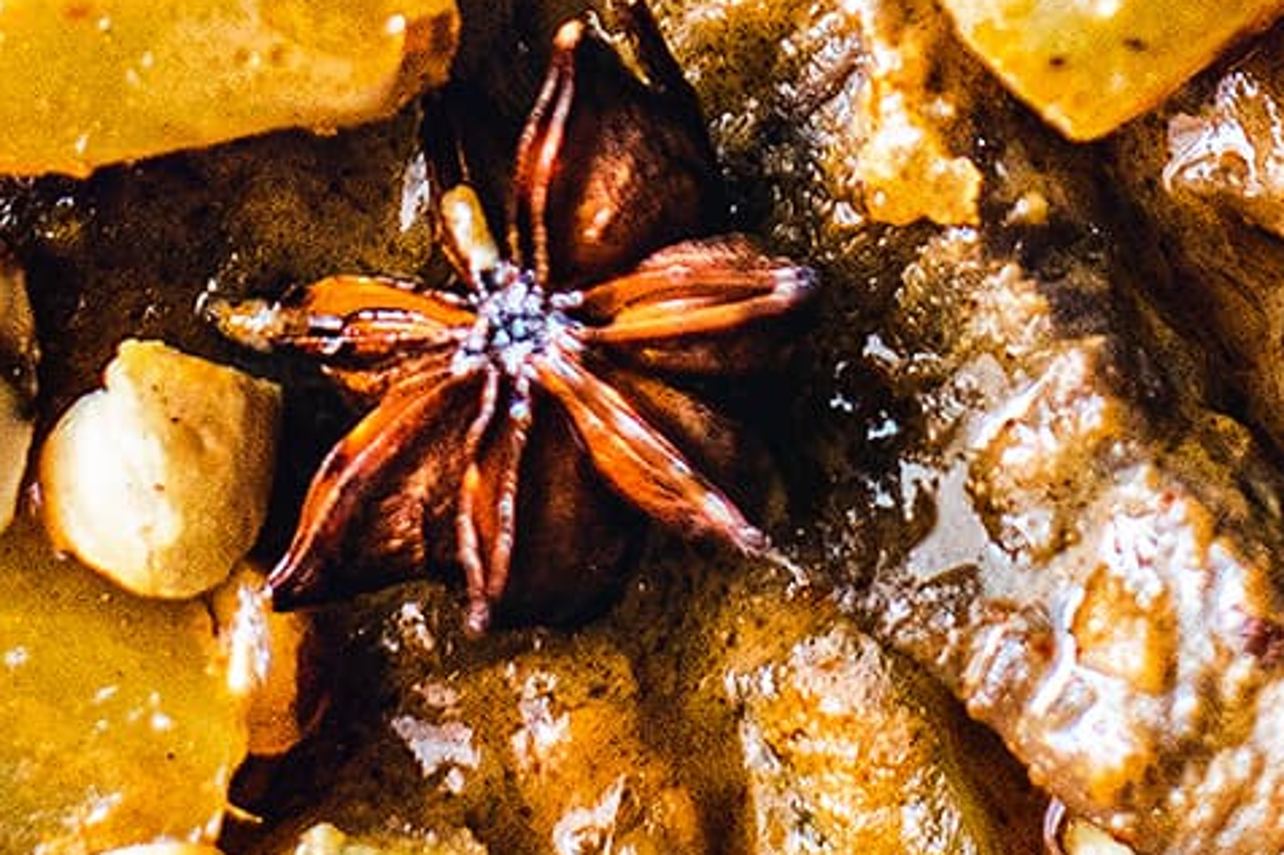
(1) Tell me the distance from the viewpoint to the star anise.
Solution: That's 10.4 inches.
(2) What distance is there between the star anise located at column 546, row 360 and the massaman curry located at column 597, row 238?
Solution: I'd say 0.3 inches.
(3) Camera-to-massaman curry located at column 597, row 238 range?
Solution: About 10.5 inches.
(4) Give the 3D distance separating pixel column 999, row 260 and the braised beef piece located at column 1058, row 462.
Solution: 0.4 inches or so.
